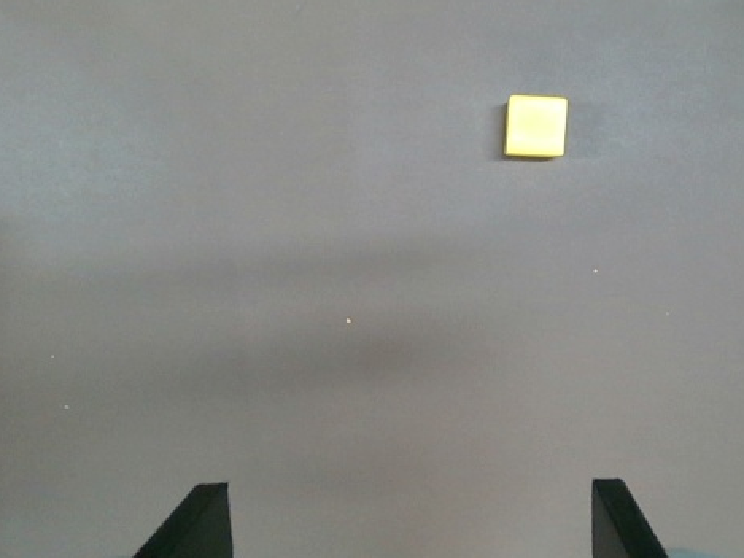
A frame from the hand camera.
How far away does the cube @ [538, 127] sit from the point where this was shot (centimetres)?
52.6 centimetres
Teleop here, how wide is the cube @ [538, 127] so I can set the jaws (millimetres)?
53 millimetres
